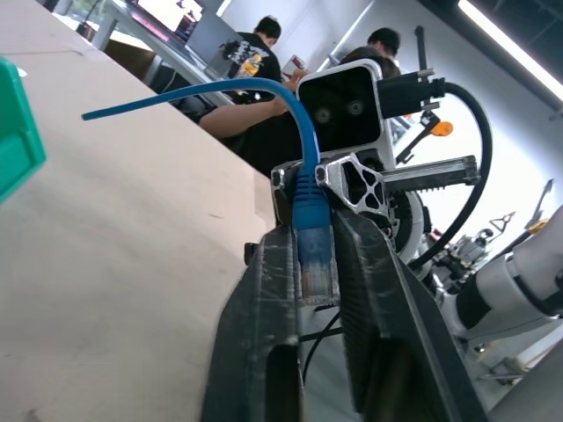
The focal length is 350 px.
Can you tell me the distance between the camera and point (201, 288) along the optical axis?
0.291 metres

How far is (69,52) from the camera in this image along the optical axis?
0.495 m

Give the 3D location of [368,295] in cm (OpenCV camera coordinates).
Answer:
(1.6, 1.6, 6.4)

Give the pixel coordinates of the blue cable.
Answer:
[308,207]

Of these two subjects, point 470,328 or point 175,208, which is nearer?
point 470,328

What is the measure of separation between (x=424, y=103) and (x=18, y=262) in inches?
9.49

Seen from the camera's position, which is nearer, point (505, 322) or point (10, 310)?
point (10, 310)

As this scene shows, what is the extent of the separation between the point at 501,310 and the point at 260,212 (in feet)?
1.128

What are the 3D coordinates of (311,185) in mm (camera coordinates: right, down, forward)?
(9, -8, 101)

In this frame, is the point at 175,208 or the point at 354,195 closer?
the point at 354,195

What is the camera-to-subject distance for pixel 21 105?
0.212 meters

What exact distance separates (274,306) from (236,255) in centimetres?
31.9

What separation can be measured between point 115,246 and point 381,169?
0.662 feet

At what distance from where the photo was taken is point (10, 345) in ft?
0.530

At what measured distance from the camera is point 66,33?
549 mm

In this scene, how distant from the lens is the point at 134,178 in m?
0.352

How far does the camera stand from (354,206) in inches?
4.26

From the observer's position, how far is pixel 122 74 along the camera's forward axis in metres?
0.585
